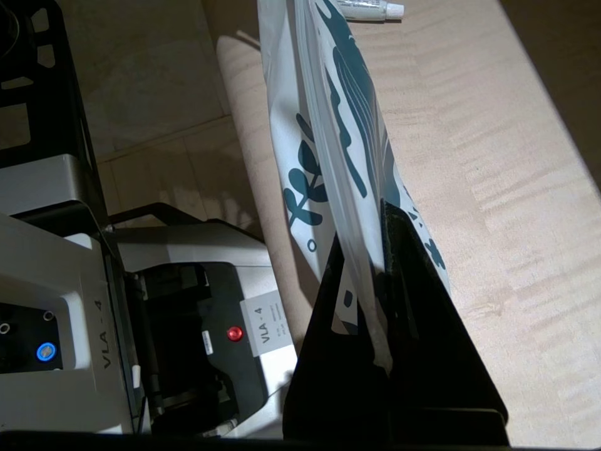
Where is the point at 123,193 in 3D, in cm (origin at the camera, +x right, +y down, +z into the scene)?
(-45.2, -8.3, 108.6)

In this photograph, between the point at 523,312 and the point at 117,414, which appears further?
the point at 117,414

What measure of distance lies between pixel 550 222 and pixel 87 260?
14.86 inches

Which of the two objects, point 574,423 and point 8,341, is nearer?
point 574,423

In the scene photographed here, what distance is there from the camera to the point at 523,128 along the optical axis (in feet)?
0.83

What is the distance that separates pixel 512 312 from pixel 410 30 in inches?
8.03

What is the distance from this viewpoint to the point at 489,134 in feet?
0.84

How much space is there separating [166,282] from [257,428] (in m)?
0.31

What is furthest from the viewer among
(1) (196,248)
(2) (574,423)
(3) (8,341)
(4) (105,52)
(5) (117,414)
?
(4) (105,52)

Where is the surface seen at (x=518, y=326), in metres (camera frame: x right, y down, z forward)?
(0.125, 0.058, 0.220)

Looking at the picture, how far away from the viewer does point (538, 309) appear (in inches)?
8.73

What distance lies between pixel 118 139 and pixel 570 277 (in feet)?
3.74

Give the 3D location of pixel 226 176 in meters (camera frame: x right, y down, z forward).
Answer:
(-0.185, -0.125, 1.062)

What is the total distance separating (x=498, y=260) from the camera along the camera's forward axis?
9.12 inches

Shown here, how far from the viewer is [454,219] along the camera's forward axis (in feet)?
0.79

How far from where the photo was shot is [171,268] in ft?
2.54

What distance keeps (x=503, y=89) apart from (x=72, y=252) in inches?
14.34

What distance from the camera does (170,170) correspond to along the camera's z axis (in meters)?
1.09

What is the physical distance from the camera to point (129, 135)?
112.9 centimetres

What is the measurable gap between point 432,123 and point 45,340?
1.274 feet

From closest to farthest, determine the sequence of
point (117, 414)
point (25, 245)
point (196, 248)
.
point (25, 245), point (117, 414), point (196, 248)

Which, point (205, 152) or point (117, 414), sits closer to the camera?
point (117, 414)

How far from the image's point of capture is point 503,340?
0.717ft
